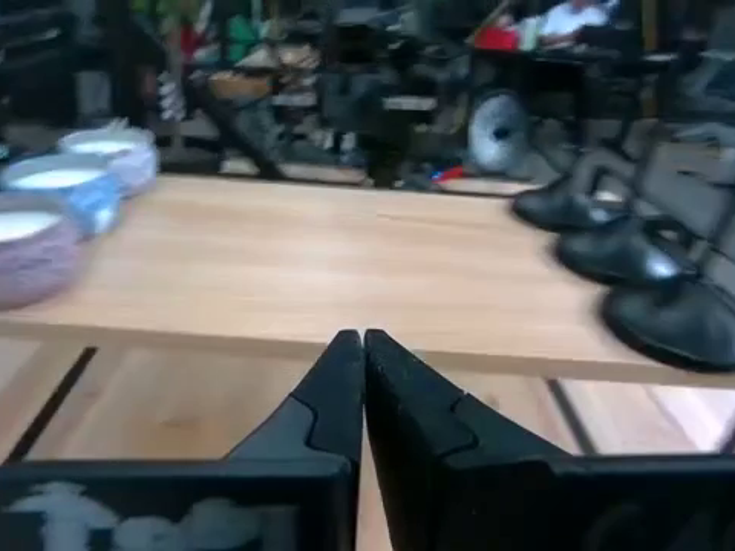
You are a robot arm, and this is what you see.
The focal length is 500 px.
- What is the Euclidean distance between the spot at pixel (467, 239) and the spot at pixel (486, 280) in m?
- around 0.052 metres
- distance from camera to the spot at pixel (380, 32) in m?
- around 0.516 metres
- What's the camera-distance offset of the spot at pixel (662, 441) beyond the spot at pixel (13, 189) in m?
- around 0.148 metres
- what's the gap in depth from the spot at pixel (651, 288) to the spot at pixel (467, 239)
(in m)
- around 0.072 metres
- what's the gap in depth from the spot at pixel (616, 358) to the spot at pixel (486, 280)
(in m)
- around 0.049 metres
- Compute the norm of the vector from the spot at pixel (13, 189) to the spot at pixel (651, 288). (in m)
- around 0.325 metres
